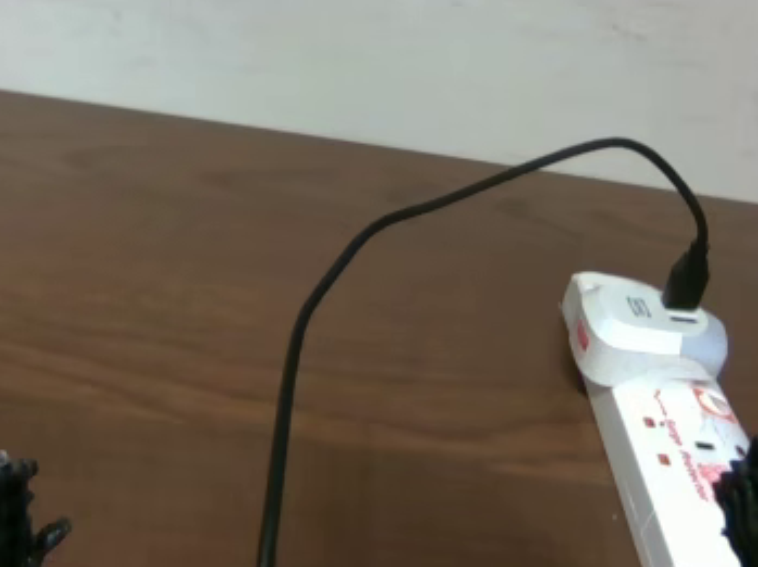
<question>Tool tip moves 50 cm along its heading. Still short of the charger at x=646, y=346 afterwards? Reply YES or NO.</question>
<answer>NO</answer>
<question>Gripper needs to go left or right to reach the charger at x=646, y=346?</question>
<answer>right</answer>
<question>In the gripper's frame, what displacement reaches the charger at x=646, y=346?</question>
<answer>12.9 cm right / 10.1 cm down / 20.5 cm forward</answer>
